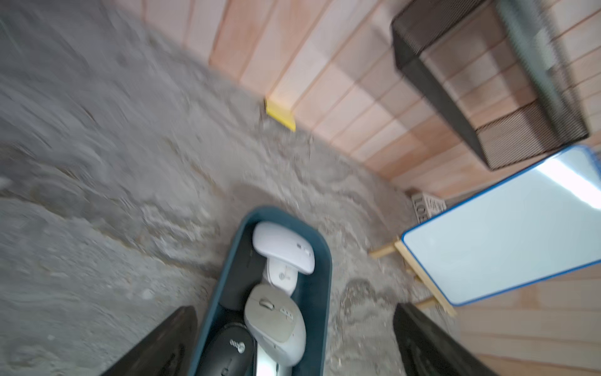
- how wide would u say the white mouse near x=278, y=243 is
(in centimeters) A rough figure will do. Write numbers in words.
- five centimetres
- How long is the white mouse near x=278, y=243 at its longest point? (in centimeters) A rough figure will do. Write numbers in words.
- ten centimetres
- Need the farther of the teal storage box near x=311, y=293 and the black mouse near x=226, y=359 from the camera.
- the teal storage box
